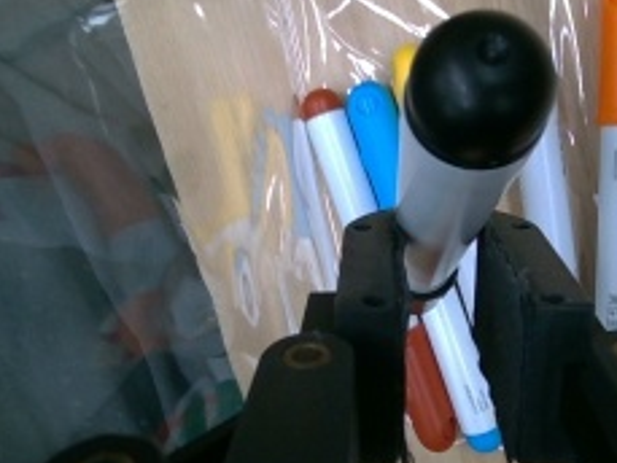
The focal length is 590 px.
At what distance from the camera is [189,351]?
265 millimetres

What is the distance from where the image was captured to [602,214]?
0.17m

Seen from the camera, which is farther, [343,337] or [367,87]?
[367,87]

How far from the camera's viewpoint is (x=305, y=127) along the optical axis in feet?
0.67

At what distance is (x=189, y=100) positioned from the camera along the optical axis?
233 mm

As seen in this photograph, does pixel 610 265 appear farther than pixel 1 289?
No

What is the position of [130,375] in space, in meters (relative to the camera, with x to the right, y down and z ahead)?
(-0.074, 0.061, 0.264)

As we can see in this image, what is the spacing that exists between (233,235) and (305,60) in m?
0.07

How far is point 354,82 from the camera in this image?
20.7cm

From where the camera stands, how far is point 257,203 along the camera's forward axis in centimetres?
22.9

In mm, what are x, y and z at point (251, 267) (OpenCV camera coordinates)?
(-21, 14, 234)

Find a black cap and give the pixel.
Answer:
(478, 90)

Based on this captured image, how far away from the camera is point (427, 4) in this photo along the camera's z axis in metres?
0.19

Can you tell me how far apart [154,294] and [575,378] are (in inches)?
8.52

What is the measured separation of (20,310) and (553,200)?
0.698 feet

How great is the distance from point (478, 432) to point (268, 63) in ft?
0.50

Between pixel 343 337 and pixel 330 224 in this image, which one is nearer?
pixel 343 337

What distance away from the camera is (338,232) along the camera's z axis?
0.713 feet
